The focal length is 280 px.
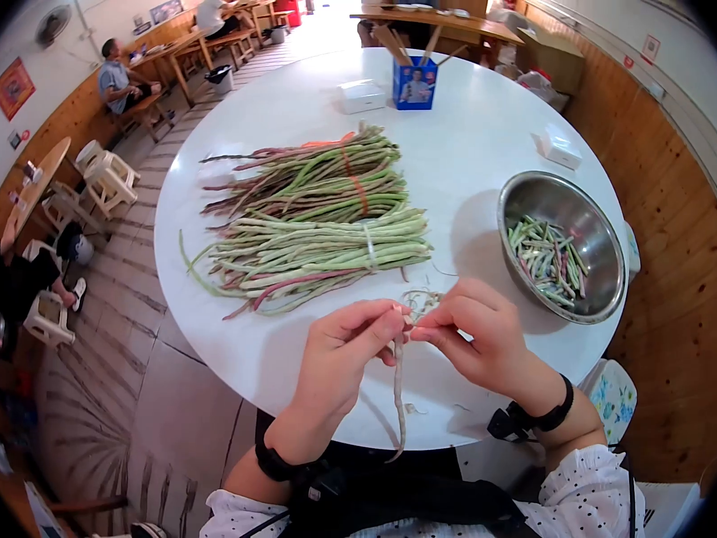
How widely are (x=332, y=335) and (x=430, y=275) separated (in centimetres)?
22.0

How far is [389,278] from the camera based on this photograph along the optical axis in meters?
0.409

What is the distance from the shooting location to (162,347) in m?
1.098

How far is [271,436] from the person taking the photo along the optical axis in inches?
8.95

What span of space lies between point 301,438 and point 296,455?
25 mm

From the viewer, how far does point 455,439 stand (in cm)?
30.3

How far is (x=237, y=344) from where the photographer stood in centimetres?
36.7

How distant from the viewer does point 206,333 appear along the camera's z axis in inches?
14.81

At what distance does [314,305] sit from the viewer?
392 mm

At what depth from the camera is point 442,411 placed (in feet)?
1.046

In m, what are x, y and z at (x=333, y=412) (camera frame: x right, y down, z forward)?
(-0.022, 0.128, 0.222)

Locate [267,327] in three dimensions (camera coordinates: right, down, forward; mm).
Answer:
(-131, 85, 377)

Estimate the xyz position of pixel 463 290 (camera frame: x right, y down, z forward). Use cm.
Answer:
(8.5, 1.7, 21.2)

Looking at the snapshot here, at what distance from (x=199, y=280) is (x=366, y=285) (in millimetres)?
285

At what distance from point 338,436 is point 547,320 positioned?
368 mm

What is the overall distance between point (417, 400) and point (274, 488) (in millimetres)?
212

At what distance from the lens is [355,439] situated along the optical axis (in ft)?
1.040
